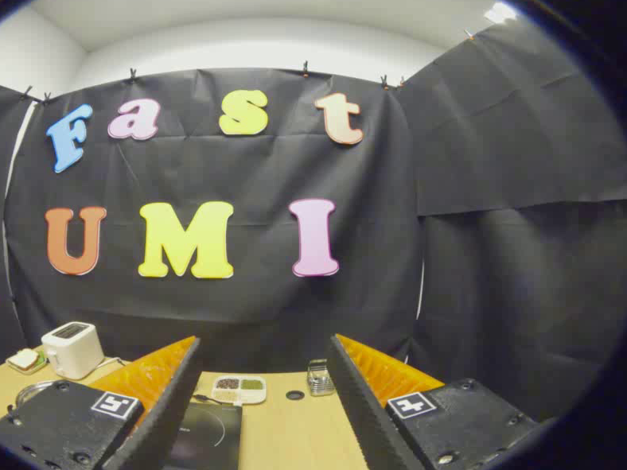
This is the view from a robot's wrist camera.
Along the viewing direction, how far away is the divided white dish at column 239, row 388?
Roughly 61.3cm.
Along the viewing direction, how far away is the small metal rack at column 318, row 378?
Roughly 60.6cm.
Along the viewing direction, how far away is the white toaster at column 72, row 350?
Roughly 42.2cm.
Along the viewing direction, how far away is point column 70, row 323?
Roughly 54.5cm.
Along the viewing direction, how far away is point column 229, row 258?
Roughly 85.3cm.
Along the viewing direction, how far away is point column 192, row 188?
Roughly 86.3cm.
